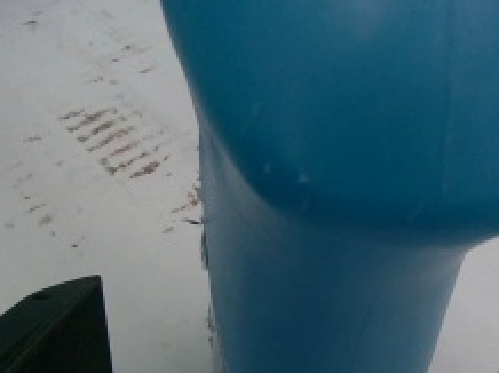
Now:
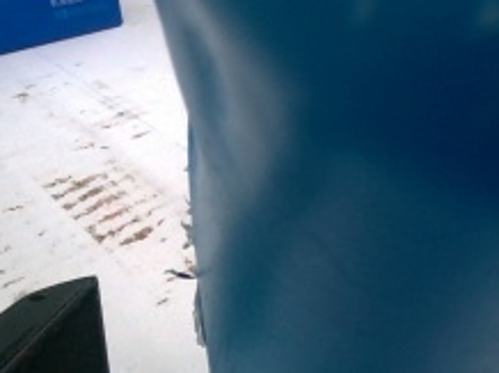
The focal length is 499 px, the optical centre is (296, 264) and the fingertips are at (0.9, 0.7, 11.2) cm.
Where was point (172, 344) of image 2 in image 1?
[178, 266]
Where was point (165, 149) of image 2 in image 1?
[171, 86]
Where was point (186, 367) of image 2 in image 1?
[189, 287]
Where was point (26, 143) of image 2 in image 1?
[39, 73]
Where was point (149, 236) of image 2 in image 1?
[156, 170]
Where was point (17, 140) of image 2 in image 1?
[30, 70]
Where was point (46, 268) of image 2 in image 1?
[66, 197]
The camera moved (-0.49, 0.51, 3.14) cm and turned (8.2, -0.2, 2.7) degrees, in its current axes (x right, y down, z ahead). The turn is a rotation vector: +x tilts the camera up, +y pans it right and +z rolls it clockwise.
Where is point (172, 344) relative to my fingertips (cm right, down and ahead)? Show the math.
In image 1: (178, 266)
Lens distortion: small
Corrected for the turn = (178, 266) rotated by (-8.2, 0.2, -2.7) degrees = (180, 344)
Shift in x = 180 - 172 = 8 px, too small to triangulate
Depth ≈ 18.6 cm
Right of the camera = (x - centre x) · depth / focal length = (172 - 296) · 18.6 / 499 = -4.6 cm
Down from the camera = (y - centre y) · depth / focal length = (344 - 264) · 18.6 / 499 = 3.0 cm
Offset = (right, down, depth) - fingertips = (-4.6, 3.0, 18.6) - (0.9, 0.7, 11.2) = (-5.5, 2.3, 7.4) cm
If I closed now, would that point be between the fingertips? no
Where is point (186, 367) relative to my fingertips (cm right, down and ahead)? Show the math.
In image 1: (189, 287)
Lens distortion: small
Corrected for the turn = (189, 287) rotated by (-8.2, 0.2, -2.7) degrees = (192, 365)
Shift in x = 192 - 186 = 6 px, too small to triangulate
Depth ≈ 17.9 cm
Right of the camera = (x - centre x) · depth / focal length = (186 - 296) · 17.9 / 499 = -3.9 cm
Down from the camera = (y - centre y) · depth / focal length = (367 - 264) · 17.9 / 499 = 3.7 cm
Offset = (right, down, depth) - fingertips = (-3.9, 3.7, 17.9) - (0.9, 0.7, 11.2) = (-4.8, 3.0, 6.7) cm
If I closed now, would that point be between the fingertips? no
